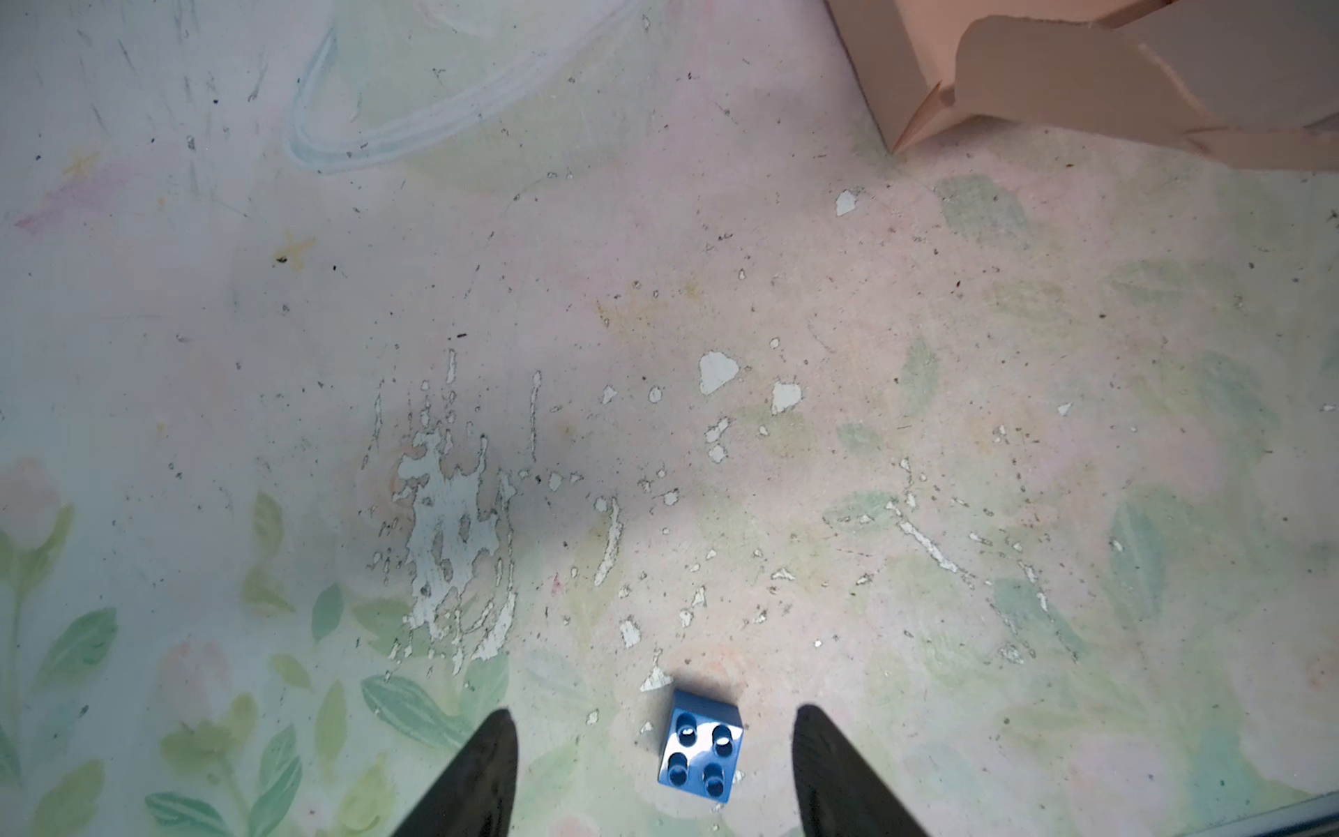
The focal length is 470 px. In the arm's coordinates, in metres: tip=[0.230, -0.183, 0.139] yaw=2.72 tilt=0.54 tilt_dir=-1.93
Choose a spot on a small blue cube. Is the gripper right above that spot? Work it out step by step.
Small blue cube: pixel (704, 739)
Going straight down, the gripper lands at: (656, 590)
Offset right in the image ≈ 0.021 m
Offset up in the image ≈ -0.056 m
Image right, in the arm's axes = (cos(yaw), sin(yaw)) = (cos(2.72), sin(2.72)) = (-0.912, 0.409)
Image up, in the arm's axes = (-sin(yaw), cos(yaw)) = (-0.409, -0.912)
Move = offset right × image right + offset up × image up = 0.021 × (-0.912, 0.409) + (-0.056) × (-0.409, -0.912) = (0.004, 0.060) m
Goal = tip + move = (0.230, -0.183) + (0.004, 0.060) = (0.234, -0.123) m
Length of the move = √(0.004² + 0.060²) = 0.060 m
Lined up (within 0.02 m)? 0.060 ≥ 0.02, so no
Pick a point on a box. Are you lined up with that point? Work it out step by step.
Box: pixel (1206, 77)
Going straight down, the gripper lands at: (656, 590)
Offset right in the image ≈ 0.142 m
Offset up in the image ≈ 0.141 m
Image right, in the arm's axes = (cos(yaw), sin(yaw)) = (cos(2.72), sin(2.72)) = (-0.912, 0.409)
Image up, in the arm's axes = (-sin(yaw), cos(yaw)) = (-0.409, -0.912)
Move = offset right × image right + offset up × image up = 0.142 × (-0.912, 0.409) + 0.141 × (-0.409, -0.912) = (-0.187, -0.071) m
Goal = tip + move = (0.230, -0.183) + (-0.187, -0.071) = (0.043, -0.254) m
Length of the move = √((-0.187)² + (-0.071)²) = 0.200 m
Lined up (within 0.02 m)? 0.200 ≥ 0.02, so no
